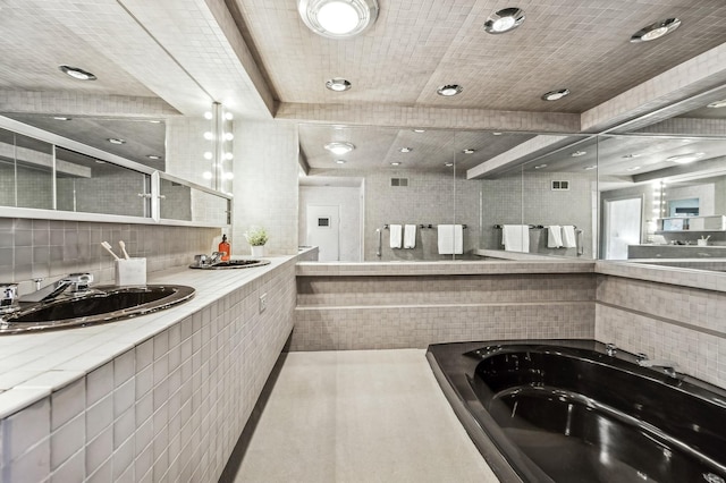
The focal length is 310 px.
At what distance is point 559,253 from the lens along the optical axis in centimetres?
318

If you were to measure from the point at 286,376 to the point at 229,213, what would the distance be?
4.96 feet

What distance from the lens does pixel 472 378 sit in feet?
6.70

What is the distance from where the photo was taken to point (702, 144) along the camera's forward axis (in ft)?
8.52

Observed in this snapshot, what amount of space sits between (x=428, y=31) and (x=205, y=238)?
211 centimetres

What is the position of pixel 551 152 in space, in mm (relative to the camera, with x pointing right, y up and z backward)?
(2005, 945, -3307)

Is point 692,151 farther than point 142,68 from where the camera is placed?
Yes

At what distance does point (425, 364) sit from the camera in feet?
8.13

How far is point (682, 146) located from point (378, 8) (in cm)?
291

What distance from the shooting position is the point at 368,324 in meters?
2.83

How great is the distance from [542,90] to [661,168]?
133cm

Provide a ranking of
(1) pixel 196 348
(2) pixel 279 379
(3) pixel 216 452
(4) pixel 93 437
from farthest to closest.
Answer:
(2) pixel 279 379, (3) pixel 216 452, (1) pixel 196 348, (4) pixel 93 437

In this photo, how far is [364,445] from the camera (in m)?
1.52

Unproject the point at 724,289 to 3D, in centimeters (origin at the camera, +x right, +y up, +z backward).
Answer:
(235, -31, -203)

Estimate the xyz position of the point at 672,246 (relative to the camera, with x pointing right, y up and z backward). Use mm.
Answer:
(2625, -43, -2645)

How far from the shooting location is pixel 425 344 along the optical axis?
2.86 meters

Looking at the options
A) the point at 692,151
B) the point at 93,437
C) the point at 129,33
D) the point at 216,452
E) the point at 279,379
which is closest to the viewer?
the point at 93,437

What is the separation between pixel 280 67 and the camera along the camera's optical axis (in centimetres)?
228

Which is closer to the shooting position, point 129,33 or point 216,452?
point 216,452

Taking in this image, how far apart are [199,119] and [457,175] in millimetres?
2383

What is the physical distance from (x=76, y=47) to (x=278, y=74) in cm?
125

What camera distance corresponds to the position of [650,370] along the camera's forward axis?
2.11m
